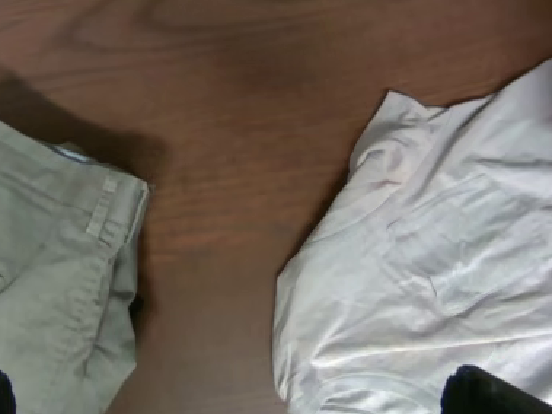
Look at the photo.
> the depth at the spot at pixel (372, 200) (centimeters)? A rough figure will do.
Roughly 45 cm from the viewpoint.
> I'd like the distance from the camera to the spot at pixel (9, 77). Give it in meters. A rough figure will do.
Estimated at 0.48 m.
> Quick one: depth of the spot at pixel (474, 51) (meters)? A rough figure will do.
Around 0.47 m.
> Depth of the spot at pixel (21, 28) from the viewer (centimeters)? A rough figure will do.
49 cm.
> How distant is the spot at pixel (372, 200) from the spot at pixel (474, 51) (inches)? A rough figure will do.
Estimated: 7 in.
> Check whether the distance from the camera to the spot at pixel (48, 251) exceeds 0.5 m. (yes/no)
No
